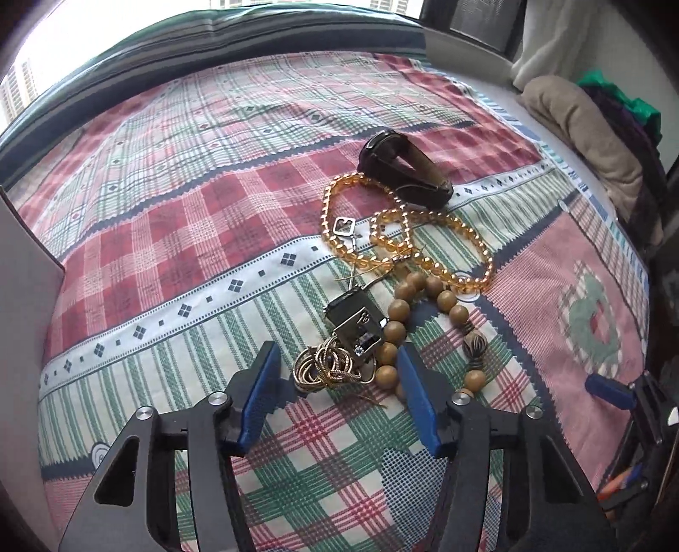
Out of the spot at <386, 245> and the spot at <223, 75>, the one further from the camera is the spot at <223, 75>.
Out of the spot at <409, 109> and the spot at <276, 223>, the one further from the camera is the spot at <409, 109>.
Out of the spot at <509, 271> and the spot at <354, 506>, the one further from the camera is the spot at <509, 271>.
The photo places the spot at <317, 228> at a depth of 15.9 cm.
